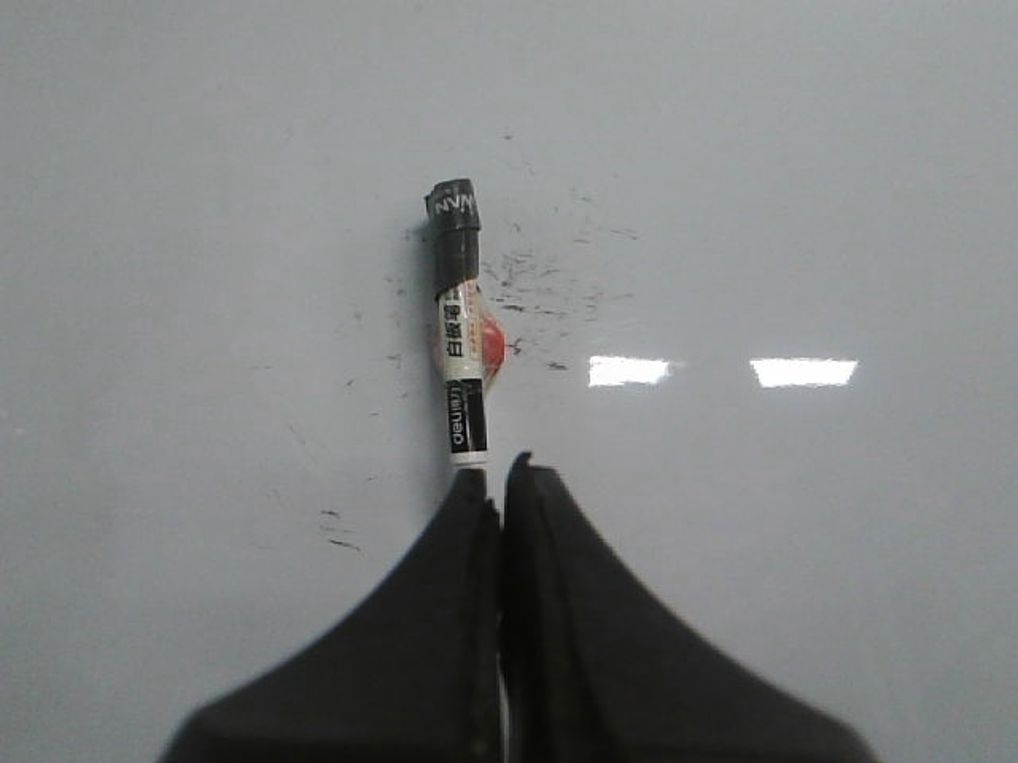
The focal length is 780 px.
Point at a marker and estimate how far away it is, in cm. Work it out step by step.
Position in the image: (450, 205)
Edge pixels: (440, 324), (482, 320)
Size in pixels = √((482 − 440)² + (324 − 320)²) = 42 px
Actual size ≈ 1.7 cm
Depth = focal length × actual size ÷ size in pixels = 780 × 1.7 ÷ 42 = 31.6 cm
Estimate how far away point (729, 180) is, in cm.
32.9
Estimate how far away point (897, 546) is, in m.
0.310
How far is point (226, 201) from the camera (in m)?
0.336
